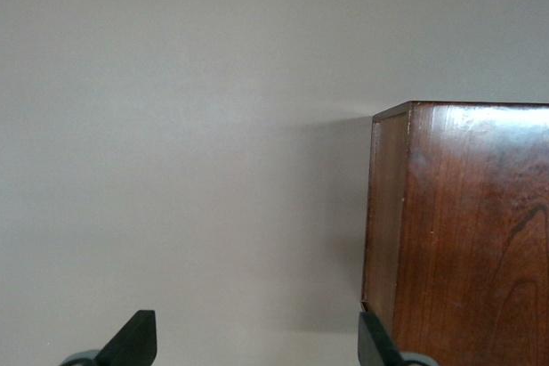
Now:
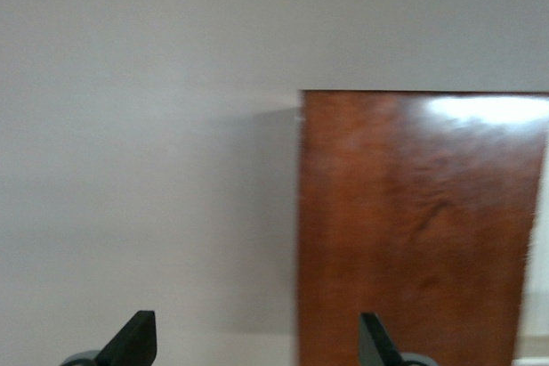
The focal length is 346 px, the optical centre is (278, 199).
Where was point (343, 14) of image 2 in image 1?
[418, 29]
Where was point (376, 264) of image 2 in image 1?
[473, 263]
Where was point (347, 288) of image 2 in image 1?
[444, 285]
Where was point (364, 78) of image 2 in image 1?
[436, 89]
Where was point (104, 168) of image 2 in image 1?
[183, 172]
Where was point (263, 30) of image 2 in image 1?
[341, 43]
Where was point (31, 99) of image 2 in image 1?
[117, 106]
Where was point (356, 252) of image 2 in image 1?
[454, 251]
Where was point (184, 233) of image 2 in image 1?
[257, 235]
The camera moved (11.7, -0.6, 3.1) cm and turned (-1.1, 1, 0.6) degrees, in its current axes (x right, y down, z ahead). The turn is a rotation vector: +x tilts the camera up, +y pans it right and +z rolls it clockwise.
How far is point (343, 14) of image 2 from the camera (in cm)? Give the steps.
Same point in image 1: (418, 29)
Lens distortion: small
Corrected for the turn = (418, 29) rotated by (1.1, -1, -0.6) degrees = (411, 20)
Parallax in x = 411 - 343 = 68 px
Pixels from centre = 411 - 278 = 133 px
Depth = (focal length * move right - pixels from centre * move ahead) / parallax = (346 * 11.7 - 133 * 3.1) / 68 = (4048.2 - 412.3) / 68 = 3635.9 / 68 = 53.5 cm
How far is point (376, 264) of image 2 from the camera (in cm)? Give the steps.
Same point in image 1: (473, 263)
Lens distortion: small
Corrected for the turn = (473, 263) rotated by (1.1, -1, -0.6) degrees = (465, 254)
Parallax in x = 465 - 376 = 89 px
Pixels from centre = 465 - 278 = 187 px
Depth = (focal length * move right - pixels from centre * move ahead) / parallax = (346 * 11.7 - 187 * 3.1) / 89 = (4048.2 - 579.7) / 89 = 3468.5 / 89 = 39.0 cm
